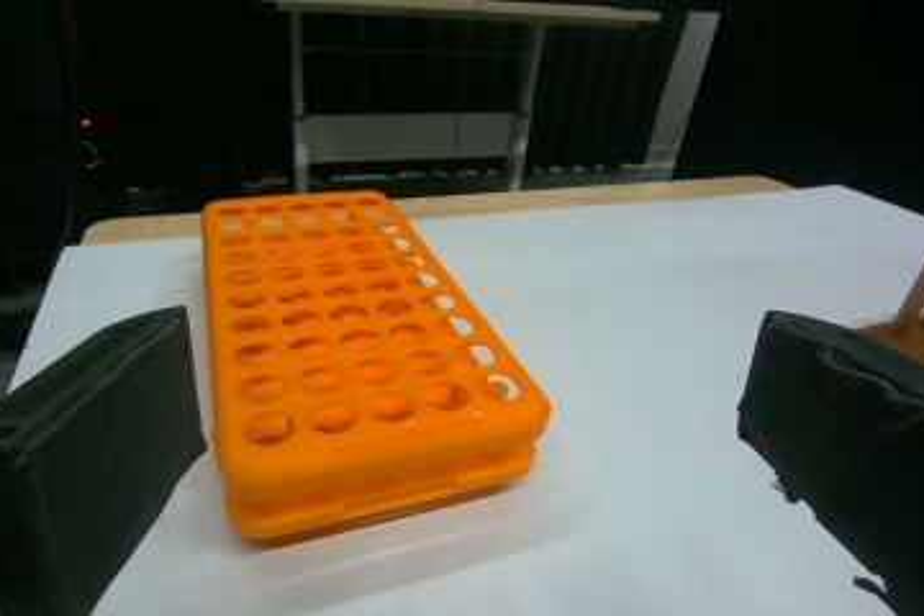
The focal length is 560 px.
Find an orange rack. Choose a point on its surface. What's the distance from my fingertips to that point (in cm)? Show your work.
Where the fingertips would meet: at (463, 345), depth ≈ 11.4 cm
Orange rack: at (383, 409), depth ≈ 21.7 cm
Forward = object depth - fingertip depth = 21.7 - 11.4 = 10.3 cm
Right of the fingertips ≈ -2.2 cm
Down from the fingertips ≈ 3.2 cm
Straight-line distance = √(forward² + right² + down²) = √(10.3² + (-2.2)² + 3.2²) = 11.0 cm
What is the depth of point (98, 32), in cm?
167.4
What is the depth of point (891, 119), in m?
1.016
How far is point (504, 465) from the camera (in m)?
0.226
